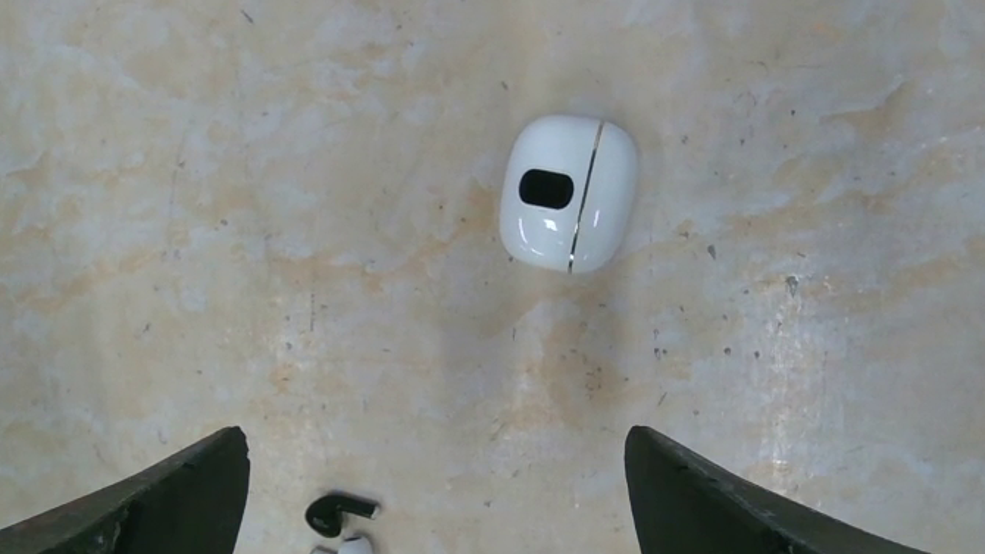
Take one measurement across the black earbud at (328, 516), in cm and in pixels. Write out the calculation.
True size ≈ 2.5 cm
Opposite edges: (310, 526), (363, 499)
Size in the image = √((363 − 310)² + (526 − 499)²) = 59 px
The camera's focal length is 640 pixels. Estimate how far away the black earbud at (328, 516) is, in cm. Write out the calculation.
Distance = focal length × true size / size in the image = 640 × 2.5 / 59 = 27.1 cm
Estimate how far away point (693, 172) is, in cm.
22.8
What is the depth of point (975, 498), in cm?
22.1
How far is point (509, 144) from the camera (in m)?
0.242
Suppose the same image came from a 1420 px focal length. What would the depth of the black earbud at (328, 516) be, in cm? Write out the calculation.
Distance = focal length × true size / size in the image = 1420 × 2.5 / 59 = 60.2 cm
